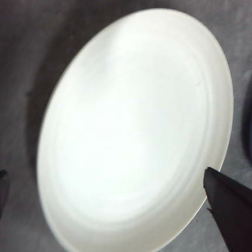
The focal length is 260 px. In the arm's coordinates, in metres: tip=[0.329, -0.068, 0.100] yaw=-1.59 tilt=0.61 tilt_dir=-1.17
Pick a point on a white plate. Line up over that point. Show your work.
White plate: at (136, 131)
Spot straight below the gripper: (56, 146)
Offset right in the image ≈ 0.080 m
Offset up in the image ≈ 0.000 m
Image right, in the arm's axes = (cos(yaw), sin(yaw)) = (cos(-1.59), sin(-1.59)) = (-0.019, -1.000)
Image up, in the arm's axes = (-sin(yaw), cos(yaw)) = (1.000, -0.019)
Move = offset right × image right + offset up × image up = 0.080 × (-0.019, -1.000) + 0.000 × (1.000, -0.019) = (-0.002, -0.080) m
Target = tip + move = (0.329, -0.068) + (-0.002, -0.080) = (0.327, -0.148) m
Distance to move = √((-0.002)² + (-0.080)²) = 0.080 m
Lined up already (within 0.02 m)? 0.080 ≥ 0.02, so no
